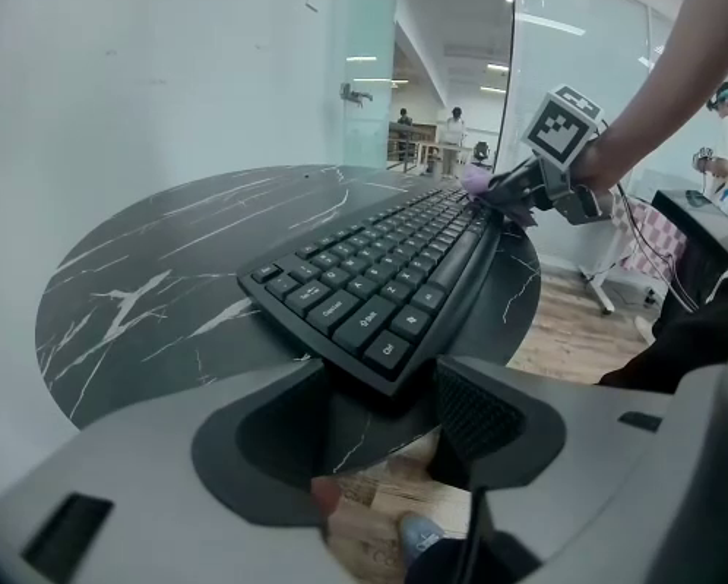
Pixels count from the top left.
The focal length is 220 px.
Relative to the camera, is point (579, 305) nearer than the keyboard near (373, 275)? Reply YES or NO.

NO

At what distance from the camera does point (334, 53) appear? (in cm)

About 71.3 cm

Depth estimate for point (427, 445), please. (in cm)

About 9.1 cm

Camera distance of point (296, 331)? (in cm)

About 11.6 cm

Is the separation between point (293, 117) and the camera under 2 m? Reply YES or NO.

YES

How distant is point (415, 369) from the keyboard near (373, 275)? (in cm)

About 6.8 cm

